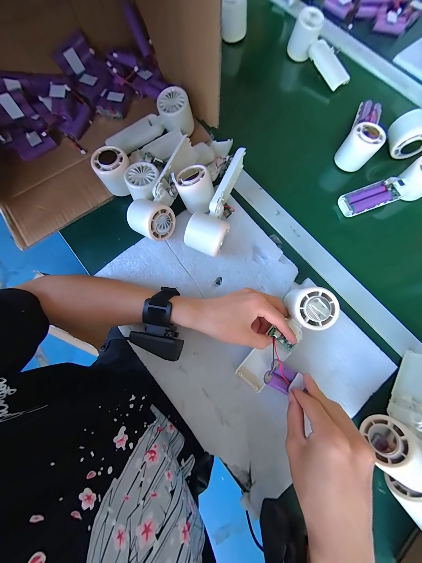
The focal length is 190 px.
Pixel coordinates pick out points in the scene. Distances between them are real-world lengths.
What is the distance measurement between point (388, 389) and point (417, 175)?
0.35 metres

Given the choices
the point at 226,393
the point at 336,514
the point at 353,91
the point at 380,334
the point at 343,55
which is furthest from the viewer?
the point at 353,91

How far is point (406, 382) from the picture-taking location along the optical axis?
27.0 cm

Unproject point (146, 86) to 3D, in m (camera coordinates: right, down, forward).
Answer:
(-0.130, -0.391, 0.383)

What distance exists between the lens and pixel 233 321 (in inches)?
9.18

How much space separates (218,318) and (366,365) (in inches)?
9.27

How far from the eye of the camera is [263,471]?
9.98 inches

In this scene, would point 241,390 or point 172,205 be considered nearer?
point 241,390

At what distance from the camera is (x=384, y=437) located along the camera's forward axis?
0.26 meters

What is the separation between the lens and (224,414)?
10.37 inches

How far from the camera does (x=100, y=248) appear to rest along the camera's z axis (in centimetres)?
34.8

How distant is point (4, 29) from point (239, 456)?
2.434 ft

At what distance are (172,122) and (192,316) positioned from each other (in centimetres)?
33.3

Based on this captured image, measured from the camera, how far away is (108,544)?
156 mm

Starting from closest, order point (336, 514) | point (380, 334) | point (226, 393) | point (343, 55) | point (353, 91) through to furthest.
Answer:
1. point (336, 514)
2. point (226, 393)
3. point (380, 334)
4. point (343, 55)
5. point (353, 91)

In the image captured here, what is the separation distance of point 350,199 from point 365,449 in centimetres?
35.8

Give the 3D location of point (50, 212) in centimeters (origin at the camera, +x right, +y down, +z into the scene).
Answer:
(-29.5, -12.6, 35.1)

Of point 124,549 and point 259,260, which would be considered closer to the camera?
point 124,549

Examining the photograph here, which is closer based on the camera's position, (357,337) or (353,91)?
(357,337)

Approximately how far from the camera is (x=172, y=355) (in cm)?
25.5

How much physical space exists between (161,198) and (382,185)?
0.38 metres

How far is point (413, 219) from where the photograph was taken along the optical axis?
0.58 metres

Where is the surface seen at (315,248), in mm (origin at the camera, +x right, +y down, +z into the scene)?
(182, -58, 332)
